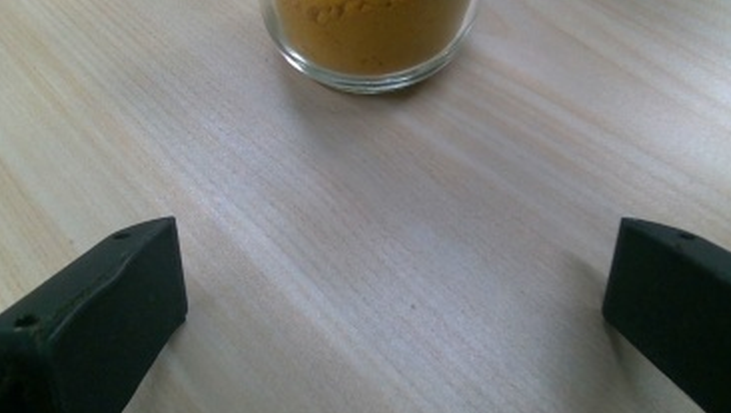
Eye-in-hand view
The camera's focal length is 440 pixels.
How far away does the point at (578,162) sit from the point where this was shot in m? Answer: 0.093m
Determine whether the point at (338,240) or the point at (534,0) is closer to the camera. Answer: The point at (338,240)
Looking at this photo, is the point at (214,376) farther from the camera than the point at (444,126)? Answer: Nope
Could you estimate how far the point at (652,68) is from the camera in m? Answer: 0.105m
